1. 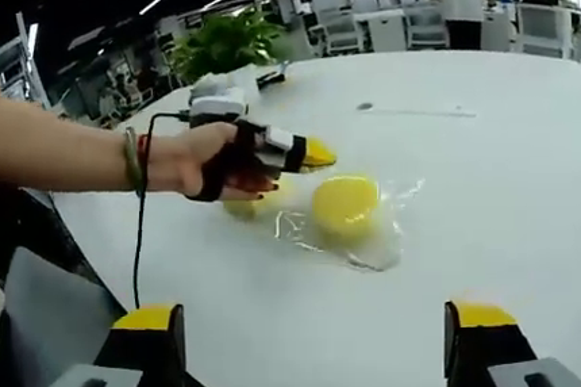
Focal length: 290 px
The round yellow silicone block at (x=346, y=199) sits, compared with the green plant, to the right in the photo.
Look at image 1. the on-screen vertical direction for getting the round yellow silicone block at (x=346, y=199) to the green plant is up
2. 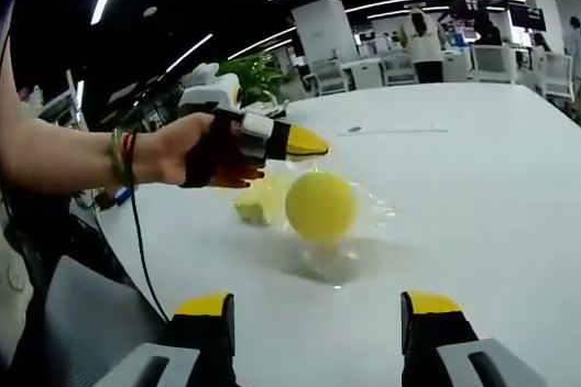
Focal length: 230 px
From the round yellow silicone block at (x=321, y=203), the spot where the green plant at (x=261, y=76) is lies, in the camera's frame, 21.1 cm to the left, 44.3 cm up and 51.2 cm forward.
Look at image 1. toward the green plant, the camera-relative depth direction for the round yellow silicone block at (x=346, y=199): farther
